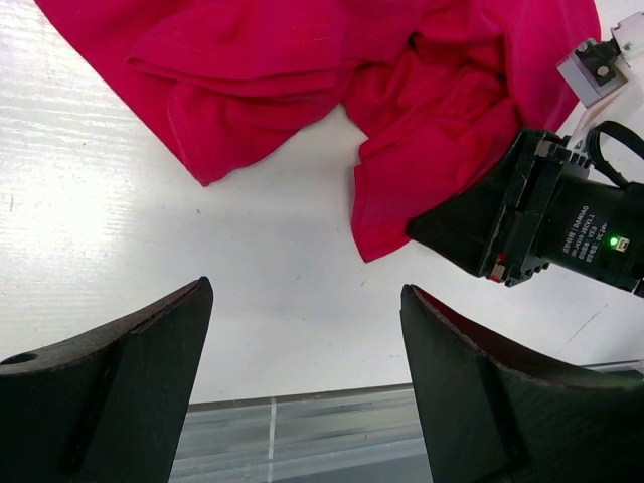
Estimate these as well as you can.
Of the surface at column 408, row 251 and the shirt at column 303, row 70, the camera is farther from the surface at column 408, row 251.
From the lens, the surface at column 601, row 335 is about four hundred eighty-two millimetres away.
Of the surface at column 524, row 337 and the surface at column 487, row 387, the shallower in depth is the surface at column 487, row 387.
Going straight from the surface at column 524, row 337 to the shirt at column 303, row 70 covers three hundred eighty-one millimetres.
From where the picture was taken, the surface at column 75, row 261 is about two hundred sixty-three millimetres away.
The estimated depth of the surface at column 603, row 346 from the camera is four hundred ninety-one millimetres.
